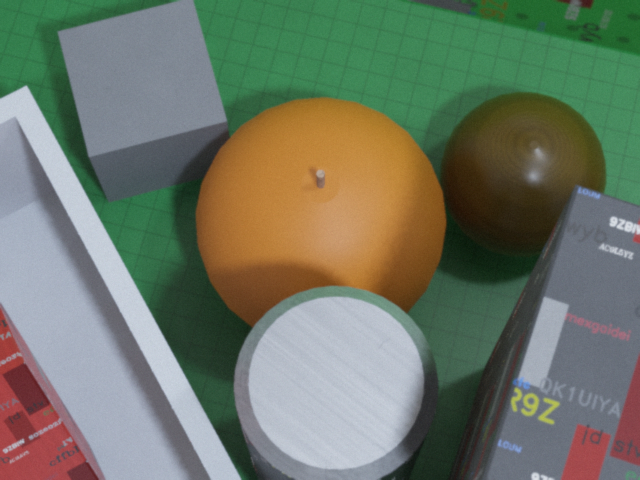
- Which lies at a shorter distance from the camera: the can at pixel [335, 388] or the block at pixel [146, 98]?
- The can.
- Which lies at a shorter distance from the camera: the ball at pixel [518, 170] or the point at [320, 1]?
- The ball at pixel [518, 170].
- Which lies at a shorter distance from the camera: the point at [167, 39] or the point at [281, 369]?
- The point at [281, 369].
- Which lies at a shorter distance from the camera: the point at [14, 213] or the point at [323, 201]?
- The point at [323, 201].
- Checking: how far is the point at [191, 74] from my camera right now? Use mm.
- 494 mm.
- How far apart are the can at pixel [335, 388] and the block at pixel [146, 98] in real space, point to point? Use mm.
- 158 mm.
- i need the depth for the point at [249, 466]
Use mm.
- 502 mm.
